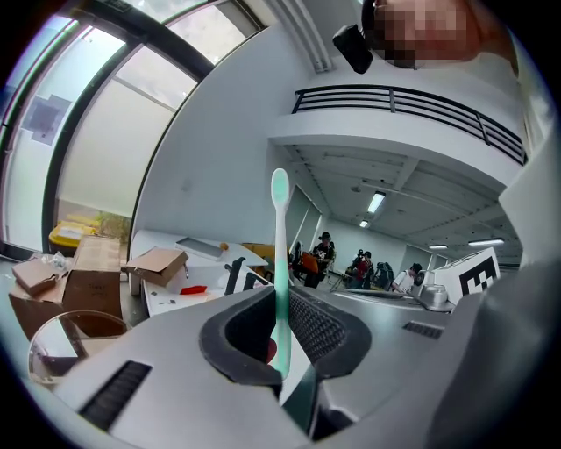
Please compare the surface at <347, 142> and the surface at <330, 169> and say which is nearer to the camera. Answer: the surface at <347, 142>
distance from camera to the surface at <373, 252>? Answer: roughly 15.0 feet
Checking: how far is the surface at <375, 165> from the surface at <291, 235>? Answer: roughly 9.1 feet
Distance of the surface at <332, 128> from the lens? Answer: roughly 4.5 feet
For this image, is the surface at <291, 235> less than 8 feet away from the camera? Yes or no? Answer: no
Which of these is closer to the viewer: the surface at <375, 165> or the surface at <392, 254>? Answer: the surface at <375, 165>
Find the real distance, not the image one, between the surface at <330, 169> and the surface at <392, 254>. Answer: roughly 14.6 feet
